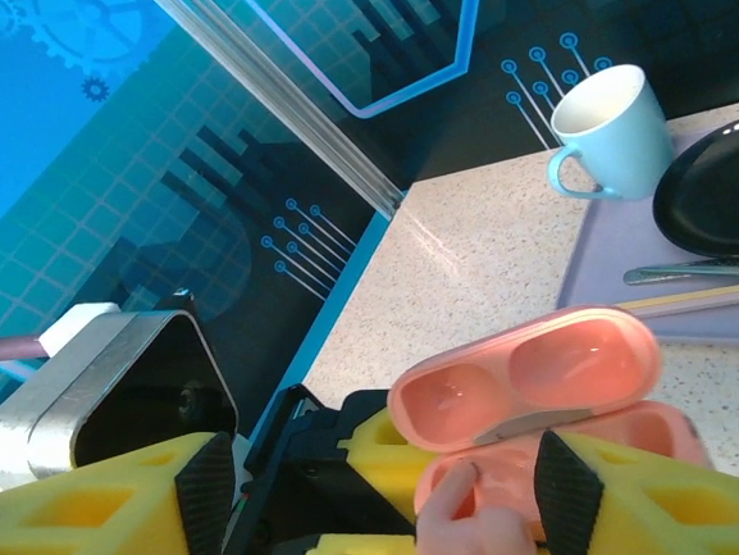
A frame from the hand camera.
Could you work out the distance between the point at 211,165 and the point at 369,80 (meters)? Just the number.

0.254

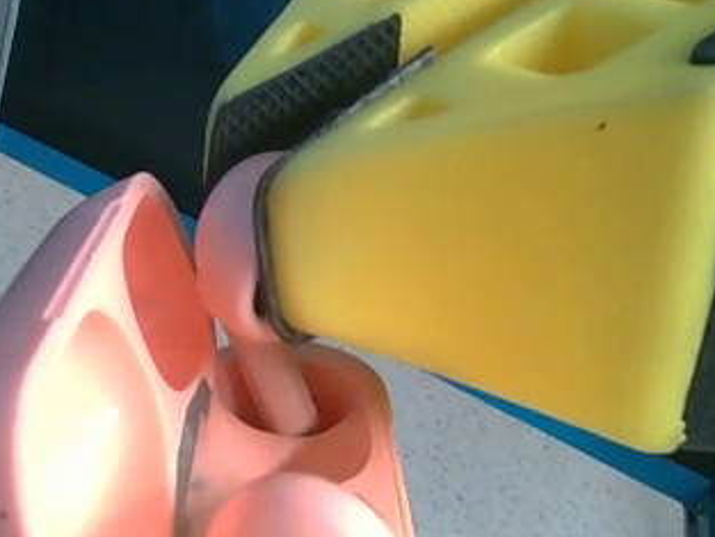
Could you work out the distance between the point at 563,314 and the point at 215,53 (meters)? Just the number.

0.699

